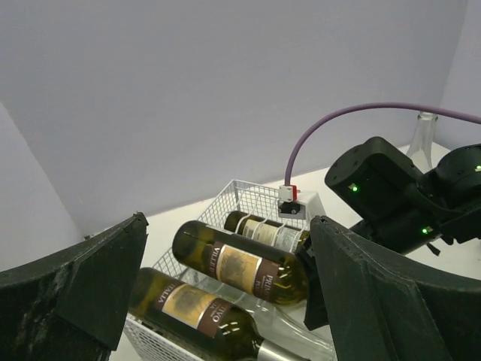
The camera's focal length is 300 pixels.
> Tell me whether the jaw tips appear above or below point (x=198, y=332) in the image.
above
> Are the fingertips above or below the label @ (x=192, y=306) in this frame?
above
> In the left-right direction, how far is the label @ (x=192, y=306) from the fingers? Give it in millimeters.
left by 60
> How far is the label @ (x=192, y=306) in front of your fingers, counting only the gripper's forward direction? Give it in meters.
0.044
